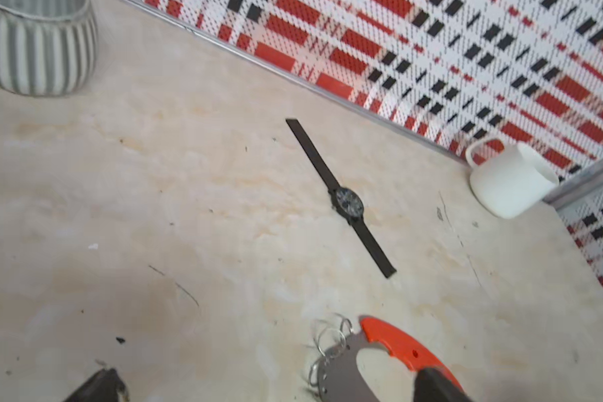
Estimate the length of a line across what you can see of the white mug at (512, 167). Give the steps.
Physical size ≈ 11.5 cm
Edge pixels: (475, 195), (535, 150)
Size in pixels = sqrt((535 - 475)^2 + (195 - 150)^2) = 75 px
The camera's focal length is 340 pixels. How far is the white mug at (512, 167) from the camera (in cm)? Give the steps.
Depth = focal length * physical size / size in pixels = 340 * 11.5 / 75 = 52.1 cm
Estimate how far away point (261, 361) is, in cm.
25.4
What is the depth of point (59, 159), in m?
0.270
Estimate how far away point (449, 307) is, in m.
0.382
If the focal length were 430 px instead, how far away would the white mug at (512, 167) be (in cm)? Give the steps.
Depth = focal length * physical size / size in pixels = 430 * 11.5 / 75 = 65.9 cm
